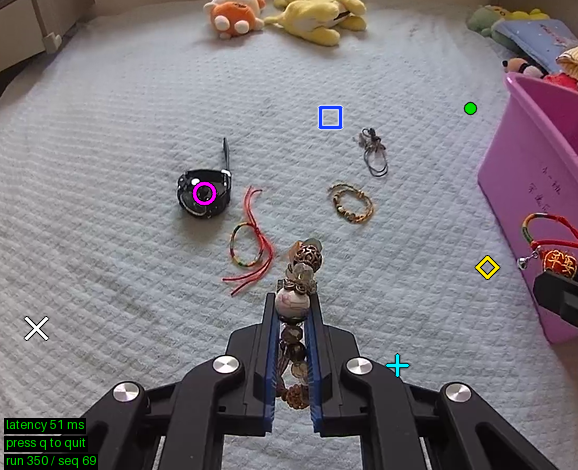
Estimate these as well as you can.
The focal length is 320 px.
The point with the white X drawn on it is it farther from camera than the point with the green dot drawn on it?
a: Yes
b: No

b

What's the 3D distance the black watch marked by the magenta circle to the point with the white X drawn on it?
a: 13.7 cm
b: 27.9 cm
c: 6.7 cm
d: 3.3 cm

b

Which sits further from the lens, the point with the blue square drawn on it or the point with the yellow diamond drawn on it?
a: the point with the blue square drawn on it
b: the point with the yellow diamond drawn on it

a

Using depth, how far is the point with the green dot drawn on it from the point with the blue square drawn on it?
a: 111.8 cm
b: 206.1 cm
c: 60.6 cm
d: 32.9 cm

d

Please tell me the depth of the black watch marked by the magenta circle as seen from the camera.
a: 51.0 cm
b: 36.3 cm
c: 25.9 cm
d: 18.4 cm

b

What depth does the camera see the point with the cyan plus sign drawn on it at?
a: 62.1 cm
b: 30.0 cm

b

